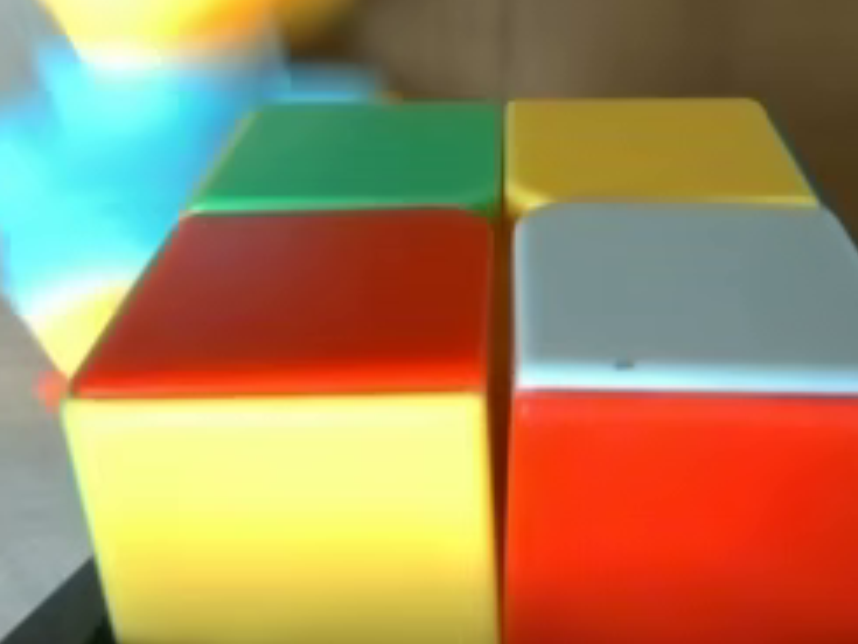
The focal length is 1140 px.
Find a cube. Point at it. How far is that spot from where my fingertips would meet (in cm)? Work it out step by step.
Where the fingertips would meet: pixel (507, 566), depth ~ 9.5 cm
Cube: pixel (278, 435), depth ~ 6.6 cm
Forward = object depth - fingertip depth = 6.6 - 9.5 = -2.9 cm
Right of the fingertips ~ -1.3 cm
Down from the fingertips ~ -1.8 cm
Total distance = sqrt(forward**2 + right**2 + down**2) = sqrt((-2.9)**2 + (-1.3)**2 + (-1.8)**2) = 3.7 cm
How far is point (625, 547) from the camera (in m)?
0.07
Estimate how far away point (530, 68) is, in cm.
18.2
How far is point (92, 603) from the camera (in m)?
0.07
